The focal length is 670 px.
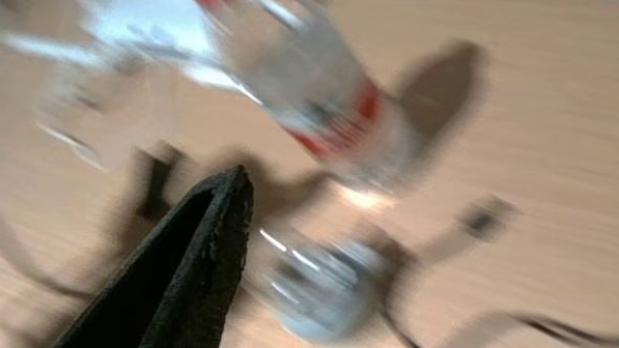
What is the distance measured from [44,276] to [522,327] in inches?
17.34

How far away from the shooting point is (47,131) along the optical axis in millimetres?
747

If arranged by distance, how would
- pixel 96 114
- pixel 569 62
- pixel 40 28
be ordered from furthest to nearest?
pixel 40 28
pixel 96 114
pixel 569 62

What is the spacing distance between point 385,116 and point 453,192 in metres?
0.070

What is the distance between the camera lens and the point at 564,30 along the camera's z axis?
458mm

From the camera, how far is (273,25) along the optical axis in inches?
14.23

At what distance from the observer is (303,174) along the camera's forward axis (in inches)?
20.80

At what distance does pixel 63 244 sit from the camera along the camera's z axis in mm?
646

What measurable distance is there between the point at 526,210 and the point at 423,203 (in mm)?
75

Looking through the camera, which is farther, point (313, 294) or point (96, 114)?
point (96, 114)

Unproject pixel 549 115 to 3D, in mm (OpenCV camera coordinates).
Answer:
(162, -40, 435)

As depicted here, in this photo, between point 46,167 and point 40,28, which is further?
point 40,28

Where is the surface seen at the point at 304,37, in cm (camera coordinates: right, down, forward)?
(-0.1, -7.3, 37.0)

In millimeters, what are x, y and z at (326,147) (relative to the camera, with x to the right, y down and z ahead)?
(12, -16, 425)

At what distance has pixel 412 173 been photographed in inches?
18.67

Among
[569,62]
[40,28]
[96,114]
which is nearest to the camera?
[569,62]

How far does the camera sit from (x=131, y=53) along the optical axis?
722mm

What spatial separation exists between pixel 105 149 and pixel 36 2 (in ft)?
0.975

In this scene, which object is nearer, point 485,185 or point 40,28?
point 485,185

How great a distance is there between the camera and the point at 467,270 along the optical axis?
0.417m

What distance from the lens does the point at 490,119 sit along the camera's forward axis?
0.459 m

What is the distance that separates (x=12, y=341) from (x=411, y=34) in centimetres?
42.8

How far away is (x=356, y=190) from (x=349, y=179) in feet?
0.073
